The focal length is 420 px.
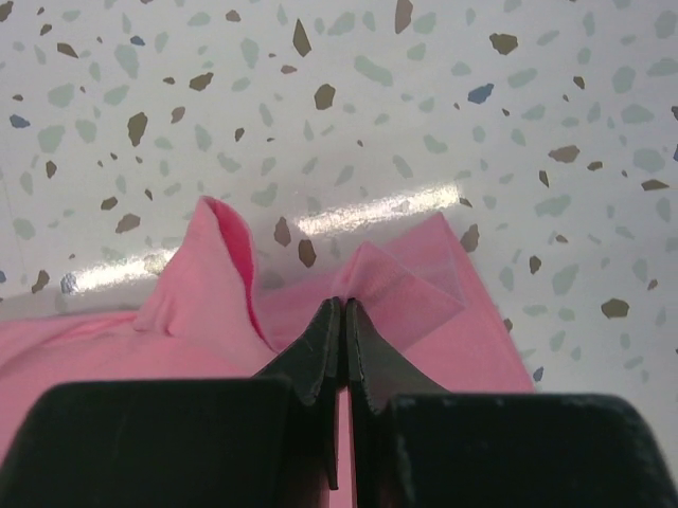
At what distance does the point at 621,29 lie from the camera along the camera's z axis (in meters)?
0.286

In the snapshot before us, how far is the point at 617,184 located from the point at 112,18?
383 mm

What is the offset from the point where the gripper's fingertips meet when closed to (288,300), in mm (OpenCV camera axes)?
(-41, 10, 149)

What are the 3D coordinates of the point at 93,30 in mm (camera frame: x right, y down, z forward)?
(-188, -171, 304)

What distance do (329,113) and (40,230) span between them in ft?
0.769

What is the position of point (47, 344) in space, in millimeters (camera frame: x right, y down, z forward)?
(-227, 63, 311)

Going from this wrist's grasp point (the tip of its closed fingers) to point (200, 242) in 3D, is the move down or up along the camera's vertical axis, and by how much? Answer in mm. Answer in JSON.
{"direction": "up", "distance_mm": 29}

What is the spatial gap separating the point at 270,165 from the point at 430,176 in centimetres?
11.5

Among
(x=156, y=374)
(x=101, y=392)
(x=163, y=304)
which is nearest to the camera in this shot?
(x=101, y=392)

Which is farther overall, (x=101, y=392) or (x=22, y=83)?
(x=22, y=83)

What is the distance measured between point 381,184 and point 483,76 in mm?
104

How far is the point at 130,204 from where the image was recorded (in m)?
0.307

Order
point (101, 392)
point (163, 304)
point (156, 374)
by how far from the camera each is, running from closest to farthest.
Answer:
1. point (101, 392)
2. point (163, 304)
3. point (156, 374)

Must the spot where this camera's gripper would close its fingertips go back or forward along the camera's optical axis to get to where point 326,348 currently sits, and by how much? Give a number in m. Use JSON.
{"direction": "back", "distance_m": 0.053}

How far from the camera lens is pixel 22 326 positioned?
1.013ft

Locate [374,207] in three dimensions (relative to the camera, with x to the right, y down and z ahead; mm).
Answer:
(19, -38, 298)

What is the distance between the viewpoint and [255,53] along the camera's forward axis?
0.299 m

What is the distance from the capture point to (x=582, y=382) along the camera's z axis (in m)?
0.294

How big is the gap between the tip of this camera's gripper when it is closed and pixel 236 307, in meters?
0.123

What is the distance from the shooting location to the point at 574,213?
0.291 m

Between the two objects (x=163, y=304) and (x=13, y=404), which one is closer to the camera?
(x=163, y=304)

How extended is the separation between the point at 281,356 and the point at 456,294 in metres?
0.219

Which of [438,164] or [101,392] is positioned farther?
[438,164]

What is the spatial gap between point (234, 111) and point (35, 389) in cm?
25.9

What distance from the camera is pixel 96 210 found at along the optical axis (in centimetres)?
30.8

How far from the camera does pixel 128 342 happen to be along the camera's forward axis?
1.009 ft

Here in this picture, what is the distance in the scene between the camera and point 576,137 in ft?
0.951
